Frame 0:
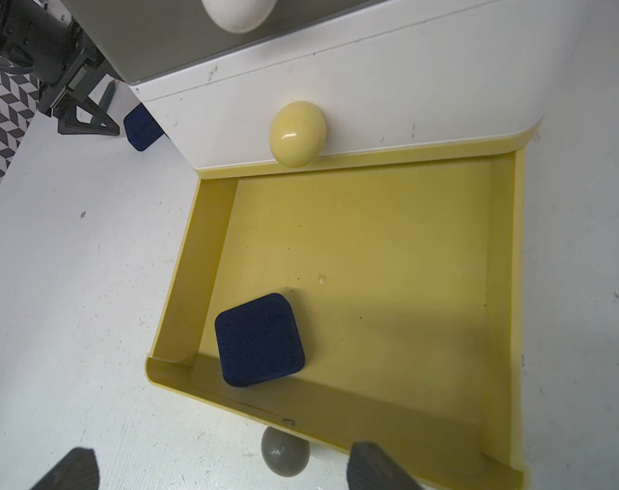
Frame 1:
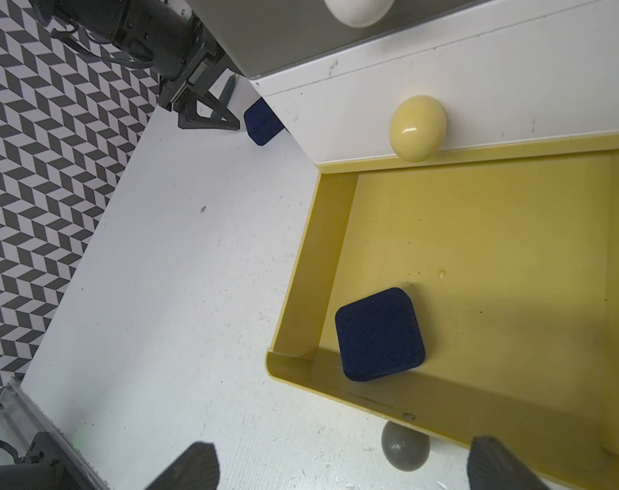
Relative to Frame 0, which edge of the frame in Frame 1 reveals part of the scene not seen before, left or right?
left
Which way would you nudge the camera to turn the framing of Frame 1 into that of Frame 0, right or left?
right
